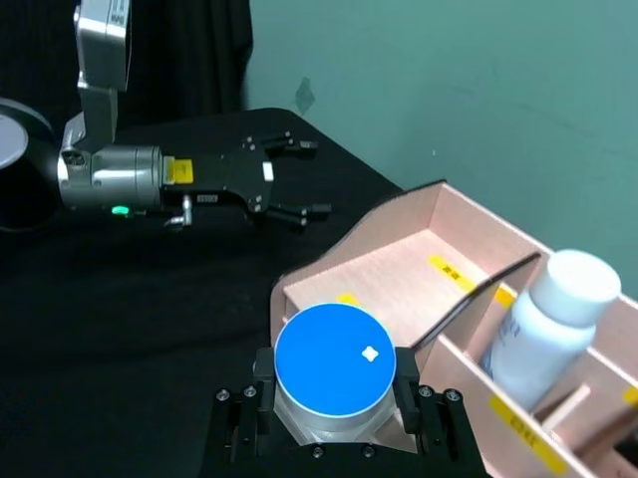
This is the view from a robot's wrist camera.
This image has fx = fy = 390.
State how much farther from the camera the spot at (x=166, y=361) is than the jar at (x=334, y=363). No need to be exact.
roughly 21 centimetres

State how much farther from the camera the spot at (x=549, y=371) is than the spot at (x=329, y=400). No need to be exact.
roughly 8 centimetres

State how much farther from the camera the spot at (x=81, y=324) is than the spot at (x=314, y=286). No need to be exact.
roughly 5 centimetres

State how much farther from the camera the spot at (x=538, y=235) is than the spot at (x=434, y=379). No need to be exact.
roughly 18 centimetres

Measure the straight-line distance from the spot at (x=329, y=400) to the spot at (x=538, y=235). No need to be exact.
roughly 42 centimetres

